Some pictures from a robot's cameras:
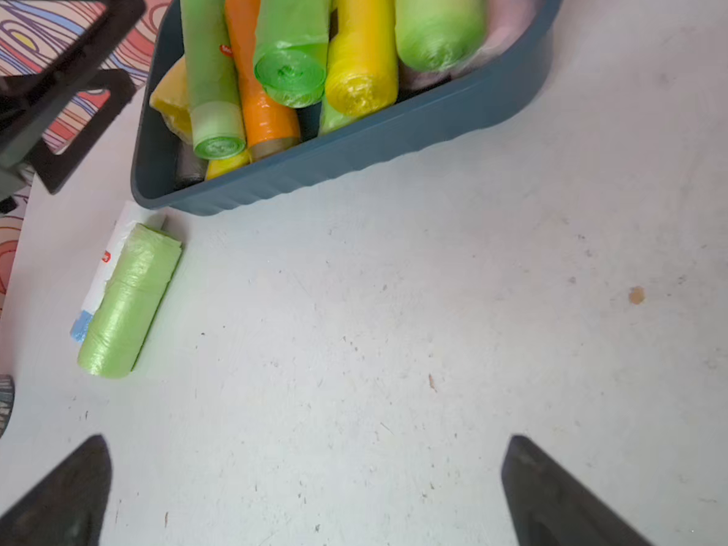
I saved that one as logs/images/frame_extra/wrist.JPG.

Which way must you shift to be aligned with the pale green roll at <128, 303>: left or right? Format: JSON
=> {"result": "left"}
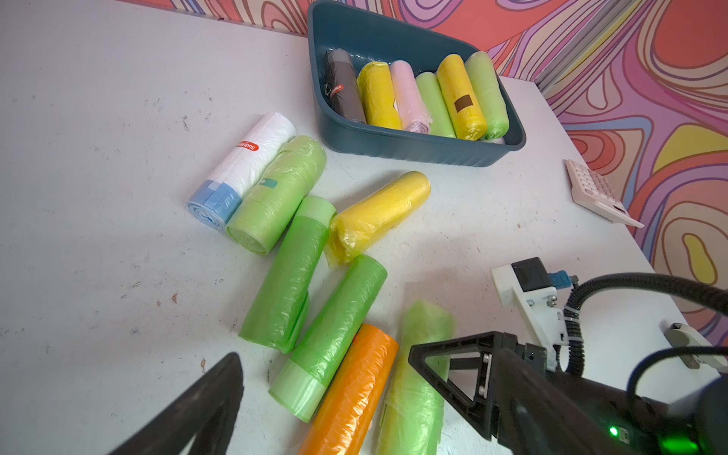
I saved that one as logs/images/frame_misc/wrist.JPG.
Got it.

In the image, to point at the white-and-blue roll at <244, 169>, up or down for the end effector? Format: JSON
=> {"result": "up"}
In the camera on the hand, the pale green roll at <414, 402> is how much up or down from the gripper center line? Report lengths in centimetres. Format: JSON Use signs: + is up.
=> {"up_cm": -14.8}
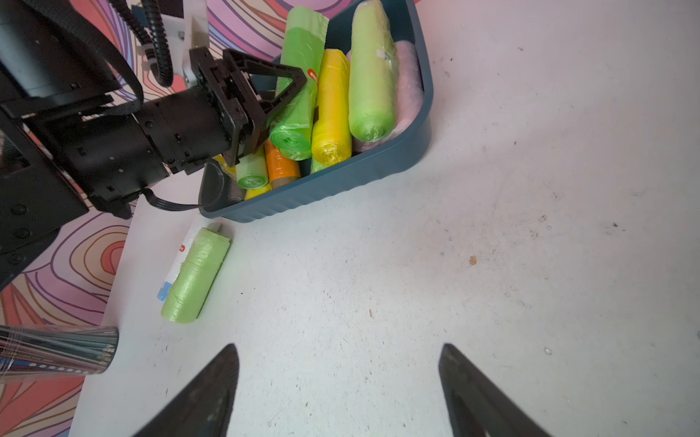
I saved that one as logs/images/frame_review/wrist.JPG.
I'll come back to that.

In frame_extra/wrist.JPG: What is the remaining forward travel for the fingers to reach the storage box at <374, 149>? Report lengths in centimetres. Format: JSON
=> {"result_cm": 20.3}
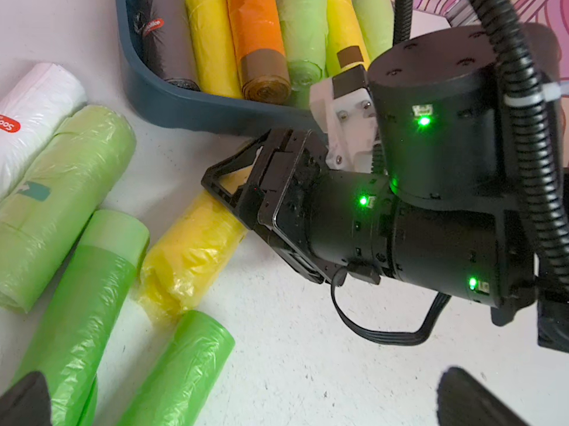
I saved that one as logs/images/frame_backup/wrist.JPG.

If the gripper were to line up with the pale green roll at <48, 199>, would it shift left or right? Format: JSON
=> {"result": "left"}
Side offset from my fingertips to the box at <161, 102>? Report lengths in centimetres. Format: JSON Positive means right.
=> {"right_cm": -6.2}
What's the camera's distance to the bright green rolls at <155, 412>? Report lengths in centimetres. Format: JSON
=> {"result_cm": 22.8}
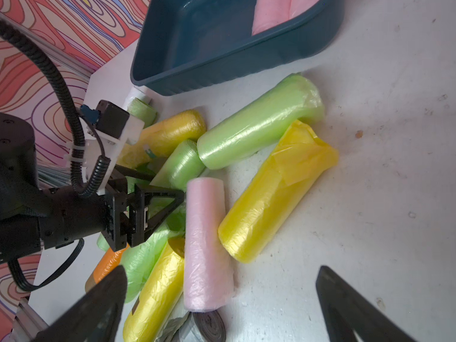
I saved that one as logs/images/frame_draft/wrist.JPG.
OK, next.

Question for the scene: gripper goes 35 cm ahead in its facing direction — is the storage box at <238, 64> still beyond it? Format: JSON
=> {"result": false}
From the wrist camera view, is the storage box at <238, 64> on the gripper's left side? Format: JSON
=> {"result": false}
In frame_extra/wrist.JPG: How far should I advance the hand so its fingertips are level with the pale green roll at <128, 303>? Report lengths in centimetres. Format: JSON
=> {"result_cm": 25.3}
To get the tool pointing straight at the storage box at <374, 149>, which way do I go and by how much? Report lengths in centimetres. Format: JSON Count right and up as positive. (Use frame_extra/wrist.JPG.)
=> {"right_cm": 4.4, "up_cm": 0.7}
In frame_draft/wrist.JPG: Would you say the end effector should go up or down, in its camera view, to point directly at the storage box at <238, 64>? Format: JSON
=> {"result": "up"}
